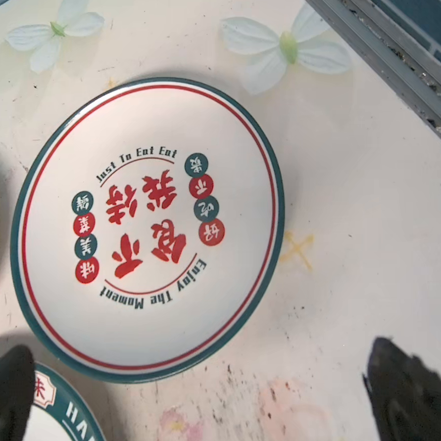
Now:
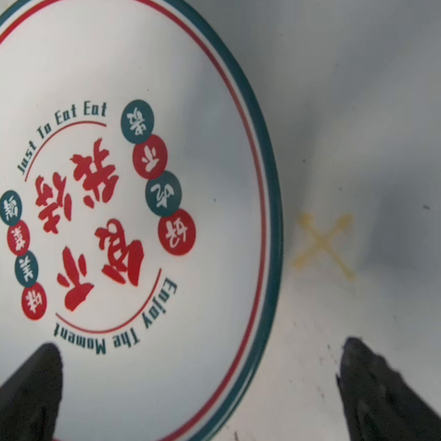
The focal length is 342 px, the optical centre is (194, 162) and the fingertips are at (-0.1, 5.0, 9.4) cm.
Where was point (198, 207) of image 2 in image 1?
[228, 218]
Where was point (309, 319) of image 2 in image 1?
[285, 291]
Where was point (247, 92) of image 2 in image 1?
[274, 161]
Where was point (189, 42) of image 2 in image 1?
[243, 129]
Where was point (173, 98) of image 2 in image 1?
[224, 156]
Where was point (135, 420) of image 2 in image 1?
[157, 347]
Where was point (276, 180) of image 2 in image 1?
[283, 209]
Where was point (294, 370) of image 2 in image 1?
[271, 321]
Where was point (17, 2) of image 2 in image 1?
[135, 81]
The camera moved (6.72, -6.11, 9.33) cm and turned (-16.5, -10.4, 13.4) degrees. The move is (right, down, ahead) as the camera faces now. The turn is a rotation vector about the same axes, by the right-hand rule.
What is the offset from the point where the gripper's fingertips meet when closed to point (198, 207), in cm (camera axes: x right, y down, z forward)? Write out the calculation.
Match in image 1: (228, 218)
Lens distortion: small
With the camera's turn undone = (228, 218) rotated by (16.5, 10.4, -13.4) degrees = (293, 102)
Shift in y = 102 - 207 = -105 px
Pixels from centre = 102 - 162 = -60 px
Depth = (focal length * move down - pixels from centre * move ahead) / shift = (342 * (-6.11) - (-60) * 9.33) / (-105) = (-2089.62 - (-559.8)) / (-105) = -1529.82 / (-105) = 14.6 cm
Right of the camera = (x - centre x) * depth / focal length = (198 - 194) * 14.6 / 342 = 0.2 cm
Down from the camera = (y - centre y) * depth / focal length = (207 - 162) * 14.6 / 342 = 1.9 cm
Offset = (right, down, depth) - fingertips = (0.2, 1.9, 14.6) - (-0.1, 5.0, 9.4) = (0.3, -3.1, 5.2) cm
Between the fingers? no
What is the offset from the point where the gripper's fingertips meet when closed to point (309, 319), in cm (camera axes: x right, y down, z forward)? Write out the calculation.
Match in image 1: (285, 291)
Lens distortion: small
With the camera's turn undone = (285, 291) rotated by (16.5, 10.4, -13.4) degrees = (365, 161)
Shift in y = 161 - 319 = -158 px
Pixels from centre = 161 - 162 = -1 px
Depth = (focal length * move down - pixels from centre * move ahead) / shift = (342 * (-6.11) - (-1) * 9.33) / (-158) = (-2089.62 - (-9.33)) / (-158) = -2080.29 / (-158) = 13.2 cm
Right of the camera: about 4.4 cm
Down from the camera: about 5.6 cm
Offset = (right, down, depth) - fingertips = (4.4, 5.6, 13.2) - (-0.1, 5.0, 9.4) = (4.5, 0.6, 3.8) cm
Between the fingers? no
